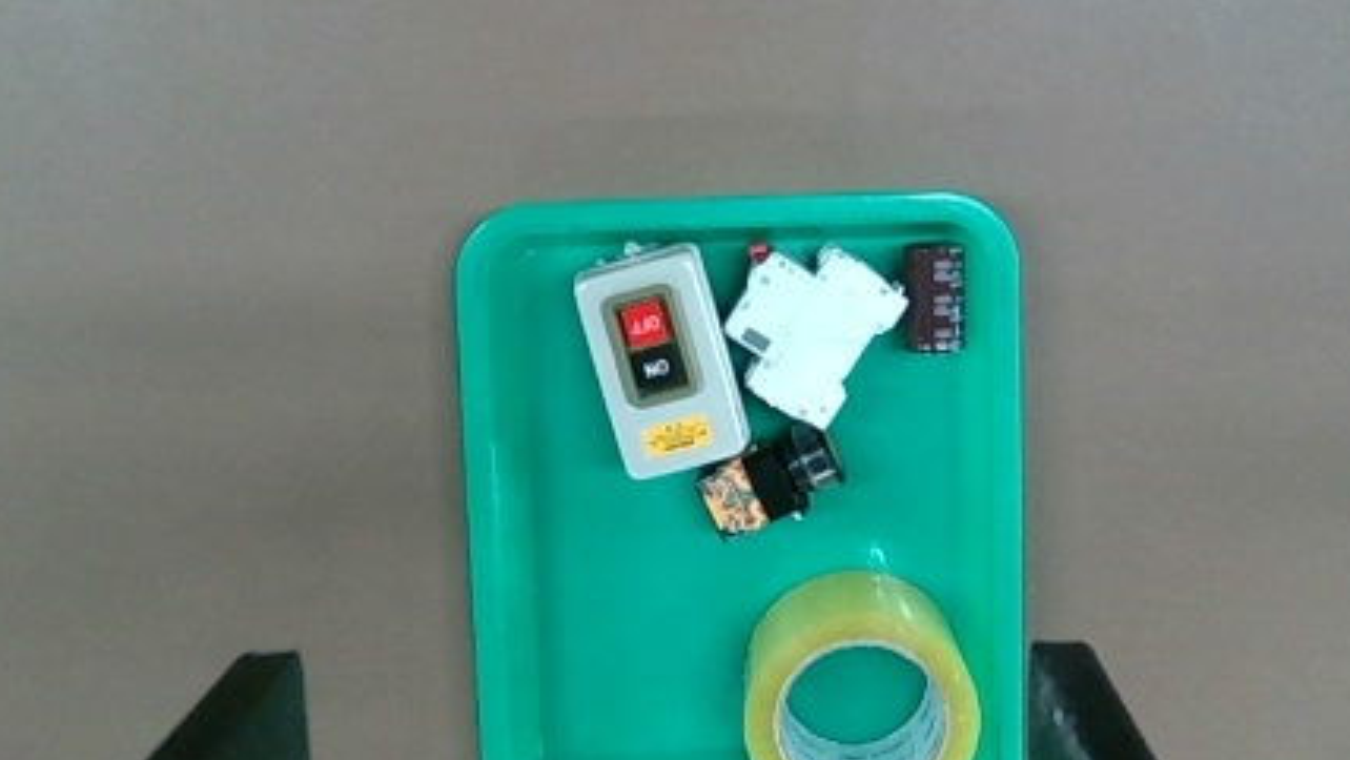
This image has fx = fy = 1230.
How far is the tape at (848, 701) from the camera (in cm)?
57.5
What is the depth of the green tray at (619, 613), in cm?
59.4
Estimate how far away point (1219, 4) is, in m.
0.59
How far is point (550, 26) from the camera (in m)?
0.58
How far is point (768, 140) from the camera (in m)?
0.59
